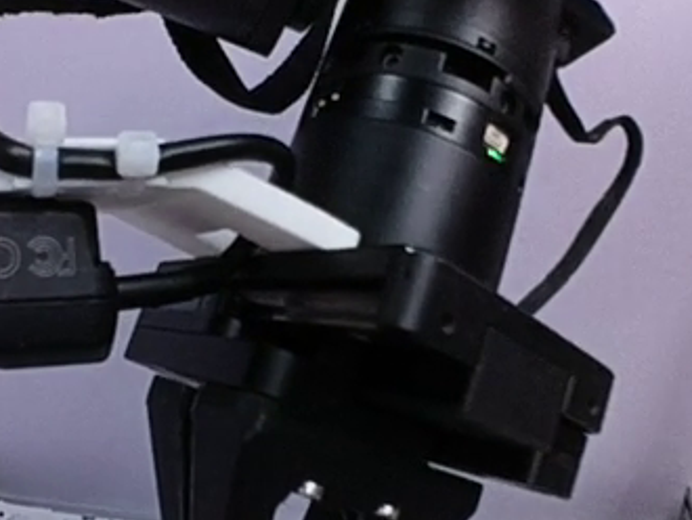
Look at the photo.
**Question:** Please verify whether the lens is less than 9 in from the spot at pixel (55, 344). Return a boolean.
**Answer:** true

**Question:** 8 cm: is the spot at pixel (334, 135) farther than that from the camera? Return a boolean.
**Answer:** true

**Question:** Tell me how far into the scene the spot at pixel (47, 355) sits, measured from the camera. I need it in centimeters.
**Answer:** Estimated at 10.4 cm.

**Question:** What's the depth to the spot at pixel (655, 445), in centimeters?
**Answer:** Looks like 54.8 cm.

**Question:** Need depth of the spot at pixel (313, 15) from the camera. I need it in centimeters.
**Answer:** Approximately 16.0 cm.

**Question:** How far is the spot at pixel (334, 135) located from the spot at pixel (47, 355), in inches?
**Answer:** Roughly 3.0 in.

